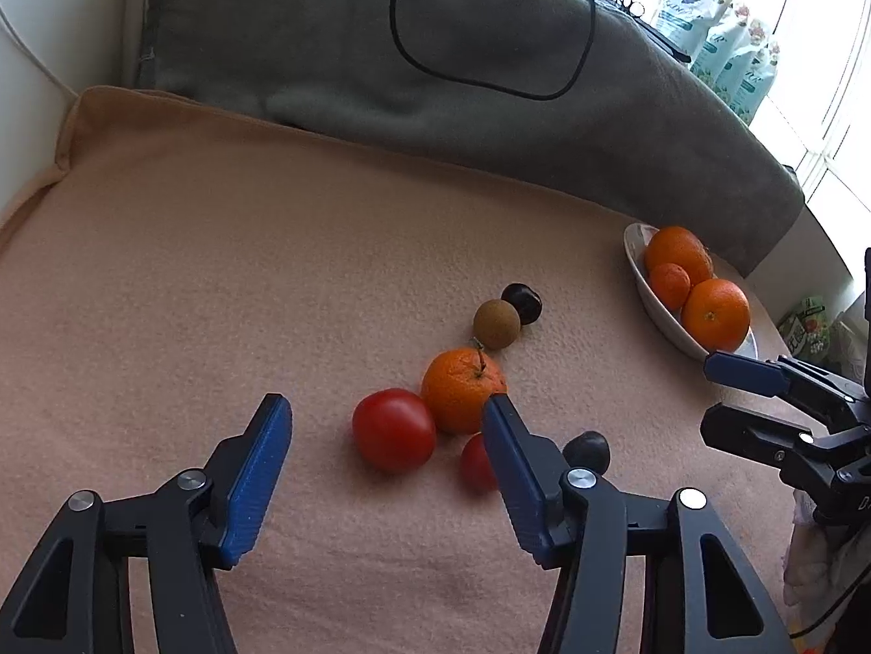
Depth to the large red tomato @ x=392, y=424, please. [cm] Leave out the unit. Answer: 13.6
open gripper how much for the large red tomato @ x=392, y=424 (cm)? Leave out the unit. Answer: 2.9
